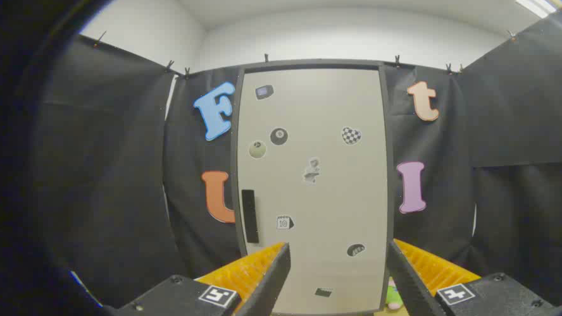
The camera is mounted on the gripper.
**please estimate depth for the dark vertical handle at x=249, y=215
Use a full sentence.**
The dark vertical handle at x=249, y=215 has a depth from the camera of 19.6 inches.

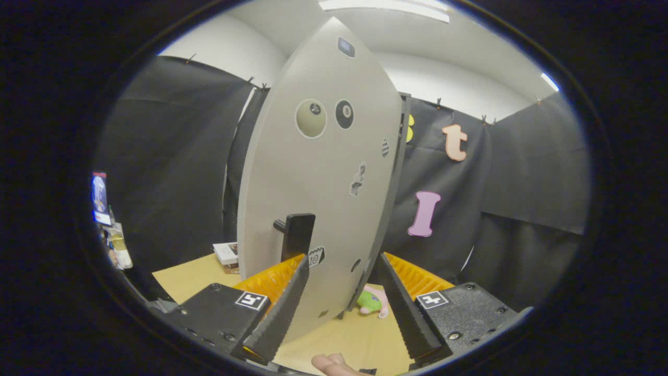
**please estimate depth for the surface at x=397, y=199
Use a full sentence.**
The surface at x=397, y=199 has a depth from the camera of 36.3 inches.

